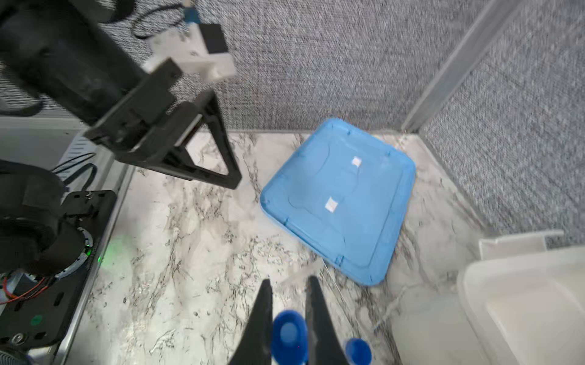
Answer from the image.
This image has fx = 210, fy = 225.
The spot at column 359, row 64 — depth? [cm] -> 48.9 cm.
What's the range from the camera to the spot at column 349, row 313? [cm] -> The depth is 30.0 cm.
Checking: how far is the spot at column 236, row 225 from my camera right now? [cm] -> Maybe 35.6 cm.
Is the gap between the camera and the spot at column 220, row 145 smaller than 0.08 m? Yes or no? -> no
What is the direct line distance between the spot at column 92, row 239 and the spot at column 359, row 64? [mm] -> About 600 mm apart.
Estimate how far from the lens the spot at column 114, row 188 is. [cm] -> Looks like 36.3 cm.
